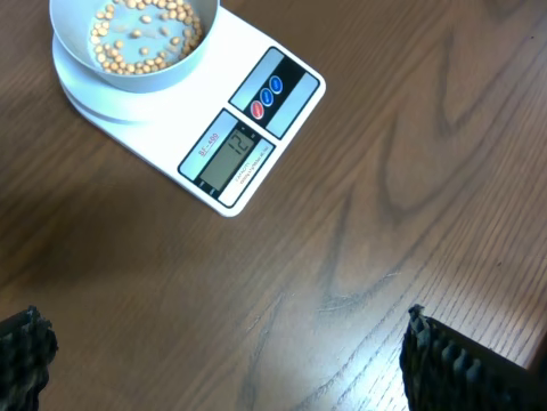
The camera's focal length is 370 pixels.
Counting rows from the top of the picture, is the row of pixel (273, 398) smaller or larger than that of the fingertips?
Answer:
Larger
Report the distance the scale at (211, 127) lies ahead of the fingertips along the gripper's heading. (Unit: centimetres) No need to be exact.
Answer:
23 cm
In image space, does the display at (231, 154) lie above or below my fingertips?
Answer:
Above
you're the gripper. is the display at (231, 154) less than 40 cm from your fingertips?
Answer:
Yep
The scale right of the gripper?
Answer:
Nope
